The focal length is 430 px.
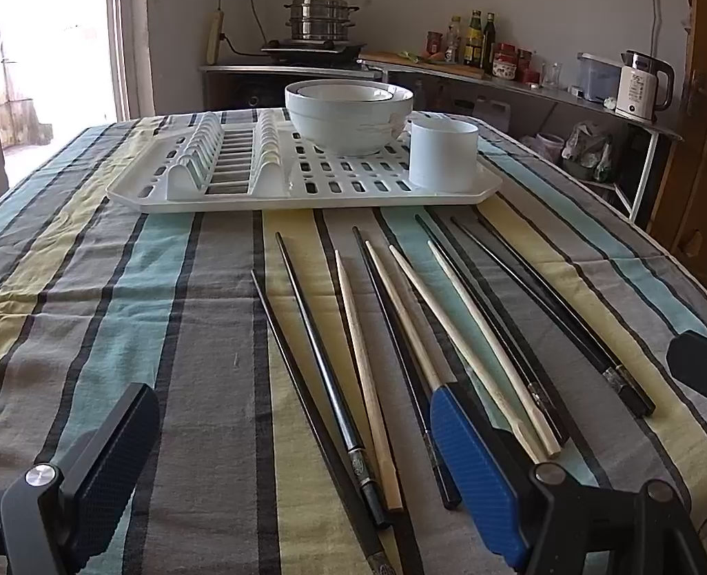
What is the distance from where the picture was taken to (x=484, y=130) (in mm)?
687

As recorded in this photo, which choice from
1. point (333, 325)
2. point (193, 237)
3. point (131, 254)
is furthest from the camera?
point (193, 237)

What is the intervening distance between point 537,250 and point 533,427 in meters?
0.20

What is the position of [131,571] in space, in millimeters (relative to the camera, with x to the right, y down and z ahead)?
(-77, 107, 115)

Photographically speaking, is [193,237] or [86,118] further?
[86,118]

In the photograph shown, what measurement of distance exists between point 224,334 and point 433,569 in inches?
6.46

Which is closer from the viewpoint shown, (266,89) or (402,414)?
(402,414)

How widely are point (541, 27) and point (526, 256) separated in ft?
5.40

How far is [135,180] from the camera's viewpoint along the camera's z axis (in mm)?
379

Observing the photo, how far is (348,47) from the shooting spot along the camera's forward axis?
54.77 inches

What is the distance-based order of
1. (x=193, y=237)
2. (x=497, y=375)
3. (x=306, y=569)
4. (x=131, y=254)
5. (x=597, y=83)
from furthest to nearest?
1. (x=597, y=83)
2. (x=193, y=237)
3. (x=131, y=254)
4. (x=497, y=375)
5. (x=306, y=569)

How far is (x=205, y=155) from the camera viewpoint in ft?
1.38

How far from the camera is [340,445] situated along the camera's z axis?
0.584 feet

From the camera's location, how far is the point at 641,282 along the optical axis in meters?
0.32

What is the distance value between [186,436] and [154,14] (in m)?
1.54

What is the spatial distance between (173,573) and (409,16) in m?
1.96

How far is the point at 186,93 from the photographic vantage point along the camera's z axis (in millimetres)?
1439

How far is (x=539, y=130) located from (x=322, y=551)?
6.260 ft

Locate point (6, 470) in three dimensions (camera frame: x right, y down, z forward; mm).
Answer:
(-154, 87, 131)

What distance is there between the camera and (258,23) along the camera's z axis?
1.69m

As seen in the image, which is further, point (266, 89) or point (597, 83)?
point (266, 89)

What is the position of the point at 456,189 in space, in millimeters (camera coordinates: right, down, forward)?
(102, -93, 397)

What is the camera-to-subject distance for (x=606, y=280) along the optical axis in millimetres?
317
